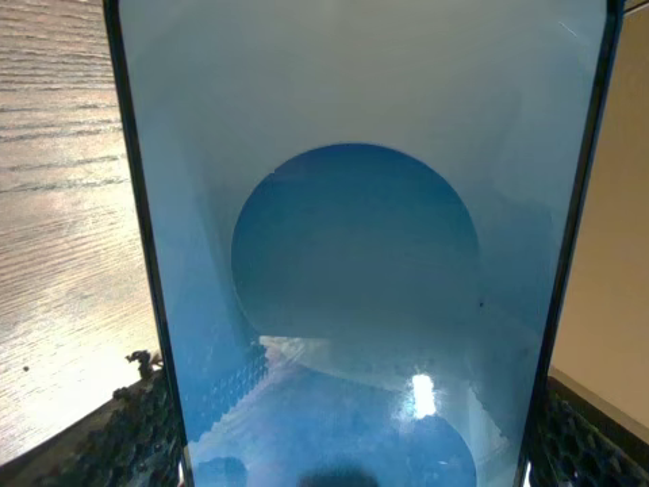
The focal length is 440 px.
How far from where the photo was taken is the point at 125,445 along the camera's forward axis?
0.077 m

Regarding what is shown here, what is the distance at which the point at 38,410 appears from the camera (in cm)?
19.5

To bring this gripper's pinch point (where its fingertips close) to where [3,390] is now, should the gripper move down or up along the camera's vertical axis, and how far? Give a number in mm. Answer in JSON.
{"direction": "down", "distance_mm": 21}

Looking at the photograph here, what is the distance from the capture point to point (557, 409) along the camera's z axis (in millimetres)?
76

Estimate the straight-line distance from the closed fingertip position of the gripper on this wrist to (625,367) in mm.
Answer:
724

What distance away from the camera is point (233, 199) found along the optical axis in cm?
8.0

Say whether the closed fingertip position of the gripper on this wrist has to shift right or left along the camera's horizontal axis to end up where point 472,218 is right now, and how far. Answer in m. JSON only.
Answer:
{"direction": "right", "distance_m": 0.019}

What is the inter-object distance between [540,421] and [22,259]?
161 millimetres

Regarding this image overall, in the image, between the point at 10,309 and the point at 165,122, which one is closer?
the point at 165,122

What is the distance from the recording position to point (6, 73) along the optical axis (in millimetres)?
122

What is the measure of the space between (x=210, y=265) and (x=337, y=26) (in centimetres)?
4.7

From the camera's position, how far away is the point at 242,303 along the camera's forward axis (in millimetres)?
86

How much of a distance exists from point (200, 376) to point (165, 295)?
0.060 ft

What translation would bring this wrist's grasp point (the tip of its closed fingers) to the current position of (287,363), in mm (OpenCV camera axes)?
(-15, -10, -6)

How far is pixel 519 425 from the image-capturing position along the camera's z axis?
0.088 metres

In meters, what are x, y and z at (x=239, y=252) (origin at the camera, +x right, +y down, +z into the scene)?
(-0.015, 0.002, 0.083)

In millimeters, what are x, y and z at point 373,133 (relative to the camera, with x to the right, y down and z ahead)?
(9, -19, 75)

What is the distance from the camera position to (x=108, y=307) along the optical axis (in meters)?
0.197

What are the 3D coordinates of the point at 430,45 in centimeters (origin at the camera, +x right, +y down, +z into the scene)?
(1.7, -3.2, 6.9)

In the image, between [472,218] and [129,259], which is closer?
[472,218]

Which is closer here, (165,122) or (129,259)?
(165,122)

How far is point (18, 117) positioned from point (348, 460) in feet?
0.418

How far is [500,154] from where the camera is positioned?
7.3 centimetres

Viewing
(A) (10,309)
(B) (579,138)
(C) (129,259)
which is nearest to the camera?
(B) (579,138)

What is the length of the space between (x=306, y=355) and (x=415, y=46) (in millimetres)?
60

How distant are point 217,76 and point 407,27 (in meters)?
0.032

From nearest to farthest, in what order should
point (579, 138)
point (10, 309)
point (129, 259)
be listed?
point (579, 138), point (10, 309), point (129, 259)
